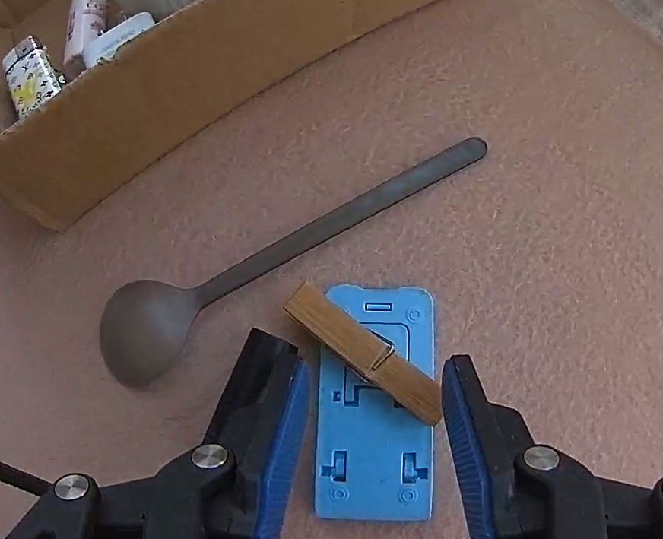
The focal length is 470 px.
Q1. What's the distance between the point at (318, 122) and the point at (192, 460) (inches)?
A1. 5.4 in

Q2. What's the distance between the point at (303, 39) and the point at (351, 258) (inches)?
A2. 3.4 in

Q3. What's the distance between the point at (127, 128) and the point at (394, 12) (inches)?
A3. 4.8 in

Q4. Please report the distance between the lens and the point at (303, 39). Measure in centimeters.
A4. 16.5 cm

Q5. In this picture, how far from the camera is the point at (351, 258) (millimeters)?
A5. 162 mm

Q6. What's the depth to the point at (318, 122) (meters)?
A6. 0.178 m

